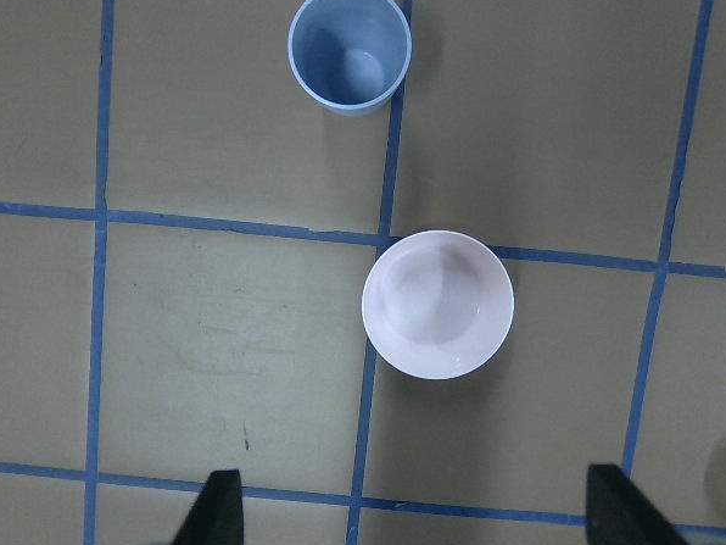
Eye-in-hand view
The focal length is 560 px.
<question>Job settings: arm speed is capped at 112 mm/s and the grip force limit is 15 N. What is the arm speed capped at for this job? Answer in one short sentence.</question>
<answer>The arm speed is capped at 112 mm/s.</answer>
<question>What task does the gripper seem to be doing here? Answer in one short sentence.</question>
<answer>It seems to be getting ready to pick up or move the tableware.</answer>
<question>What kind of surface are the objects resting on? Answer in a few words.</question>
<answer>A beige surface with blue grid lines</answer>
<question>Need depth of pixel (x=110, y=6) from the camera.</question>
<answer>The distance from the camera to pixel (x=110, y=6) is 18.1 inches.</answer>
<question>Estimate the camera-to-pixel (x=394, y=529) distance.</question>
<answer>Pixel (x=394, y=529) sits 20.4 inches from the camera.</answer>
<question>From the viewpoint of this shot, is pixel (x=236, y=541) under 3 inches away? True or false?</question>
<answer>false</answer>
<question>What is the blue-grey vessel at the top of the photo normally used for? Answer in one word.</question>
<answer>Drinking</answer>
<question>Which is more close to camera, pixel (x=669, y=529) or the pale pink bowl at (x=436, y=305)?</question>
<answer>Comparing pixel (x=669, y=529) with the pale pink bowl at (x=436, y=305), the nearer to the camera is pixel (x=669, y=529).</answer>
